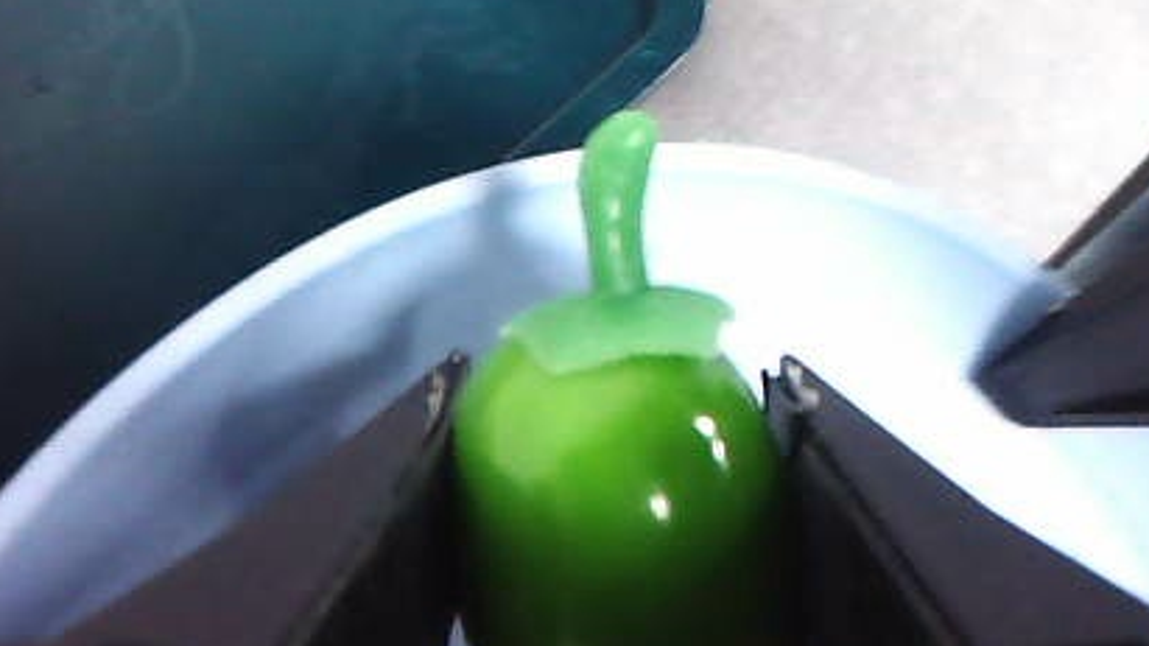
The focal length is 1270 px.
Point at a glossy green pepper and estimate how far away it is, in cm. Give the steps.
Position in the image: (622, 485)
Endpoints: (461, 481), (781, 457)
Apparent size = sqrt((781 - 461)**2 + (481 - 457)**2) = 321 px
True size ~ 2.8 cm
Distance = focal length * true size / apparent size = 1270 * 2.8 / 321 = 11.1 cm
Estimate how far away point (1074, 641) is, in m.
0.077
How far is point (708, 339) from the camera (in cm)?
11.4
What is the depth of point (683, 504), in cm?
10.4
